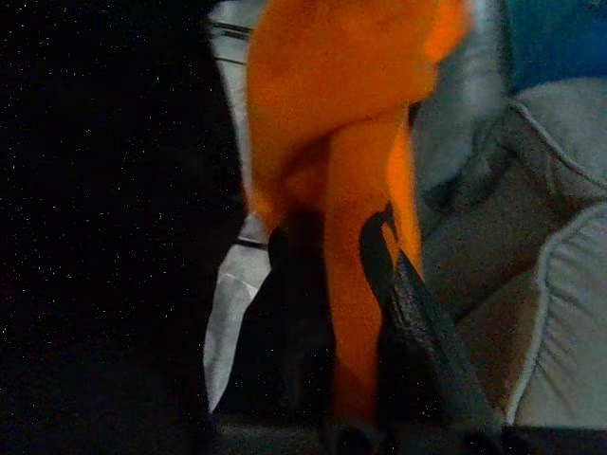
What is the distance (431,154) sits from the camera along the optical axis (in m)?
0.576

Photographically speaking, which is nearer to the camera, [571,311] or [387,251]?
[387,251]

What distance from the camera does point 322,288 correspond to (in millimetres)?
61

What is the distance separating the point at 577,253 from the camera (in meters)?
0.254

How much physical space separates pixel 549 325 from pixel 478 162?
0.276 m

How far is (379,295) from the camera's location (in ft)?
0.199

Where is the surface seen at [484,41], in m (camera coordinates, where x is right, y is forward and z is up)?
(0.267, 0.562, 0.274)

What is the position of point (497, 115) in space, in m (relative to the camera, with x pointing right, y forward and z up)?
(0.220, 0.431, 0.126)

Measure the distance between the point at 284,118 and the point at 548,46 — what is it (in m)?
0.487

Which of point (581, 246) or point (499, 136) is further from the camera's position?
point (499, 136)

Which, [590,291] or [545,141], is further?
[545,141]

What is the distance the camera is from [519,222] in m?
0.358

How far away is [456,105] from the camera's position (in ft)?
1.763

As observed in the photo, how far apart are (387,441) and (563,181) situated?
328 millimetres

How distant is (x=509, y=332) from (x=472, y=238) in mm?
182

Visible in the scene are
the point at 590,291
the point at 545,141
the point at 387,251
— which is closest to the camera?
the point at 387,251

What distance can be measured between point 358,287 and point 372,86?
3.4cm

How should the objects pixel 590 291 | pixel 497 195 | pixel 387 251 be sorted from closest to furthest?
pixel 387 251, pixel 590 291, pixel 497 195

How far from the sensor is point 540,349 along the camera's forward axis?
24.0cm

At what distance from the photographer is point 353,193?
0.208ft

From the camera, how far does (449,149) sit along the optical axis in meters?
0.531

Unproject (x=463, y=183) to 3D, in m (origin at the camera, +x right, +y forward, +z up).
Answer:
(0.214, 0.511, 0.058)
